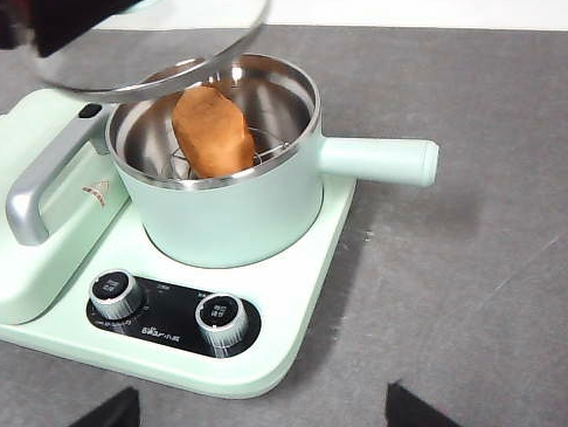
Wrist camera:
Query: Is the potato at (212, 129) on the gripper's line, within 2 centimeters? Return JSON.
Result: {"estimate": false}
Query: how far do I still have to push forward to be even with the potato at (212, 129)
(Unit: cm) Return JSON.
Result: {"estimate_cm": 28.9}
